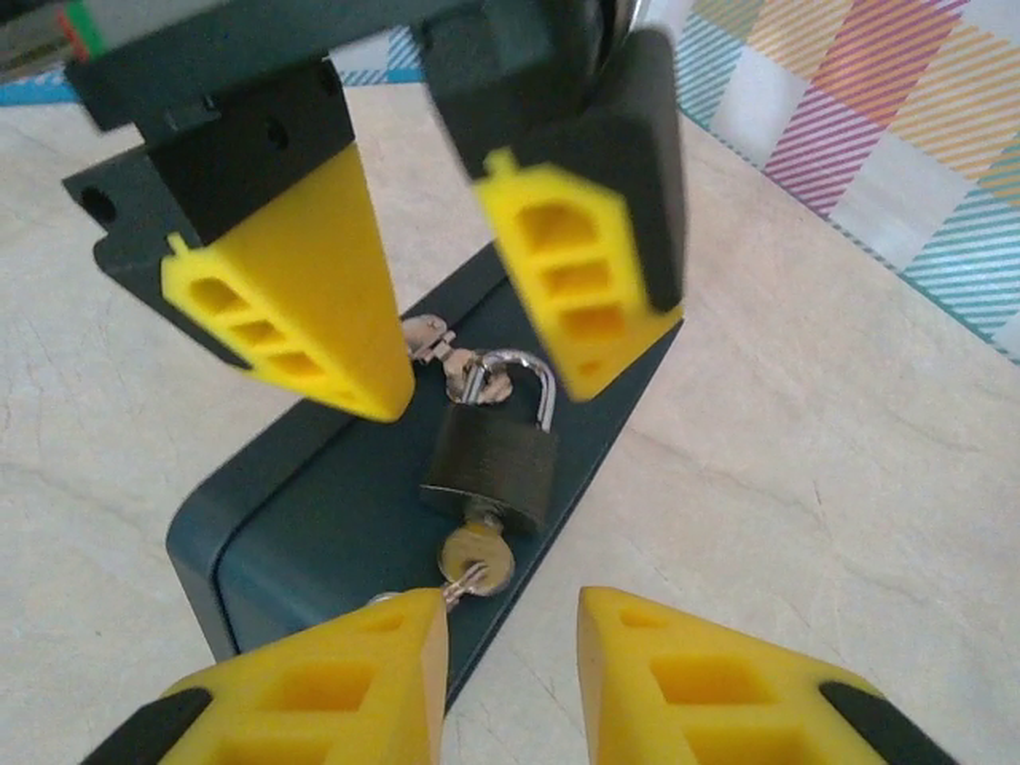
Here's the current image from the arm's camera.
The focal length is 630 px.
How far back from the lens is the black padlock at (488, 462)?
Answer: About 6.0 inches.
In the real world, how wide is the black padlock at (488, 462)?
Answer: About 1.2 inches.
